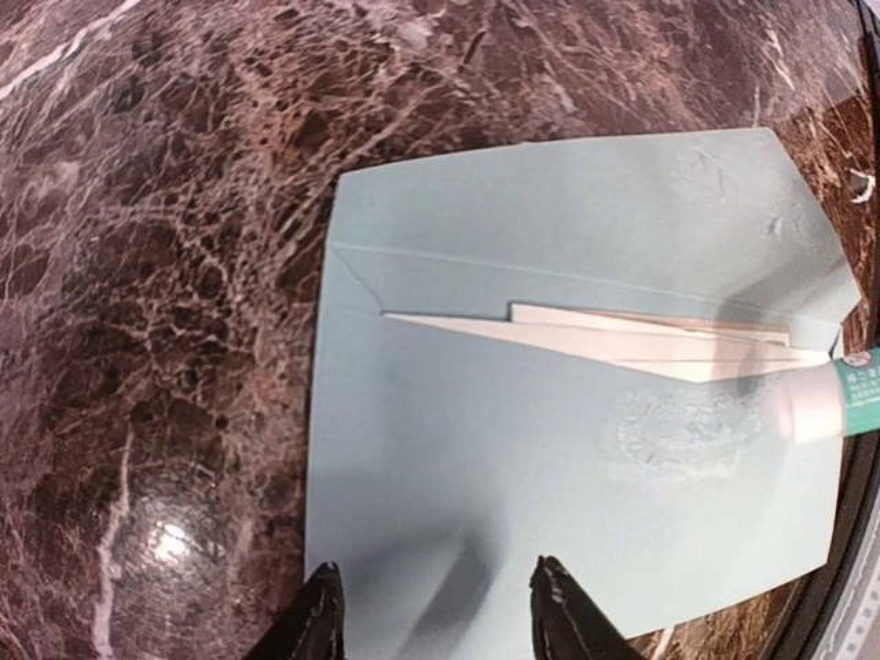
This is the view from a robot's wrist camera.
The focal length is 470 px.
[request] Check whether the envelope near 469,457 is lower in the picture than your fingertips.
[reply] No.
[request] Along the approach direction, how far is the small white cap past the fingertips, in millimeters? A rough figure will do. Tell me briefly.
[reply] 21 mm.
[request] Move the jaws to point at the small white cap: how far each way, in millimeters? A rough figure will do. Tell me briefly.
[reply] The move is 102 mm right and 28 mm up.
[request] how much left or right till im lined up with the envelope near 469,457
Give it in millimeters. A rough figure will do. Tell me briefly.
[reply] From here, 7 mm right.
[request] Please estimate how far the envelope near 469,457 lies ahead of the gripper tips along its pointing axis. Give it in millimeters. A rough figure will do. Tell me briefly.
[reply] Roughly 28 mm ahead of the tips.
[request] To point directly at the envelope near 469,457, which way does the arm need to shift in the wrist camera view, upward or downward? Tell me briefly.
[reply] Up, in the camera frame.
